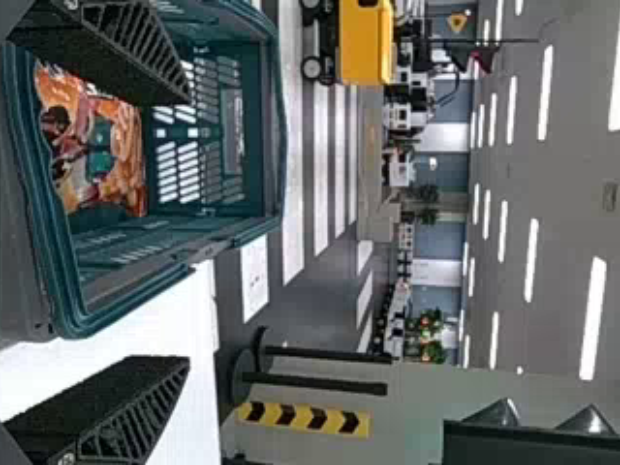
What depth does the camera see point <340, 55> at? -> 343.1 cm
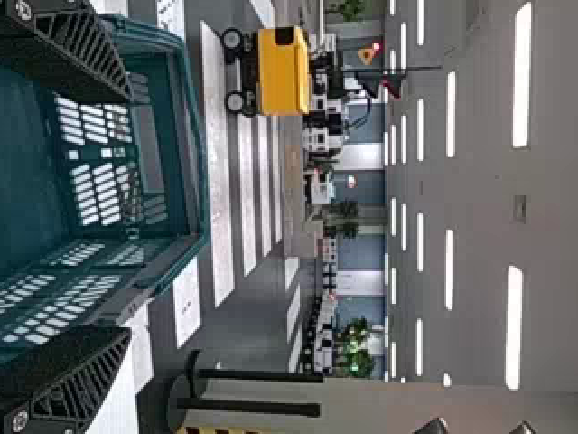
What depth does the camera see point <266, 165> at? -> 522.2 cm
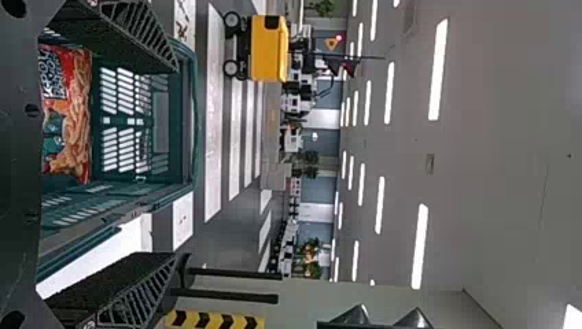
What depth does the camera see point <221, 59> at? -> 340.2 cm
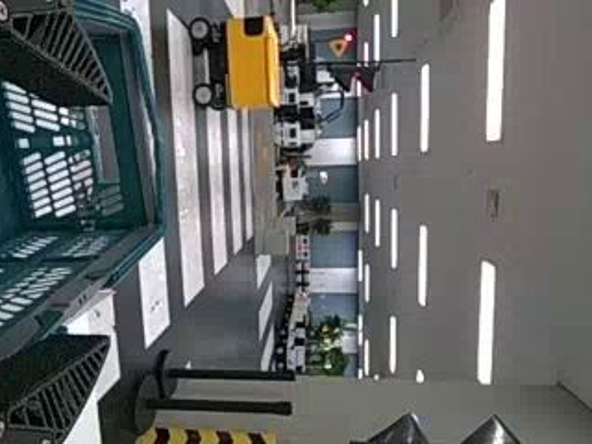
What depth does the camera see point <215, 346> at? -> 400.6 cm
